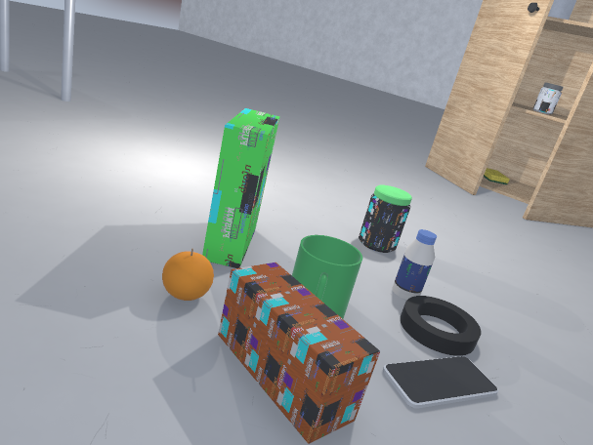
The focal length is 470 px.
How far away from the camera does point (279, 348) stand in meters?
0.485

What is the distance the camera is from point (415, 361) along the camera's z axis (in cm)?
61.4

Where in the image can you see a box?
[296,348]

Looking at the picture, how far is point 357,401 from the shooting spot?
1.594 ft

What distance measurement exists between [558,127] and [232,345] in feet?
5.451

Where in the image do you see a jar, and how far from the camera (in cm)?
[385, 219], 90.3 cm

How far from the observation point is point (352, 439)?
0.480m

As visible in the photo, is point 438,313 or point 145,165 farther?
point 145,165

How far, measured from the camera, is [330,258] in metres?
0.699

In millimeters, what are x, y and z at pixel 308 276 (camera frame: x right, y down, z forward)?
(15, 72, 626)

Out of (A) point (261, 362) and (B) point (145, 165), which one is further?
(B) point (145, 165)

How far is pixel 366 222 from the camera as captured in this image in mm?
932

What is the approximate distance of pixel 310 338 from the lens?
46.0 cm

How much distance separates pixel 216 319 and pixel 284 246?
274mm

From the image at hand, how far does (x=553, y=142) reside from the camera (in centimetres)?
176.8

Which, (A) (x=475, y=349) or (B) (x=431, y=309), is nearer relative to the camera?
(A) (x=475, y=349)

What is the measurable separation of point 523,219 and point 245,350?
45.28 inches

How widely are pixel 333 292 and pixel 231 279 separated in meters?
0.150

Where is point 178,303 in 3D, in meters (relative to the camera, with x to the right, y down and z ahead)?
(-0.157, 0.107, 0.625)
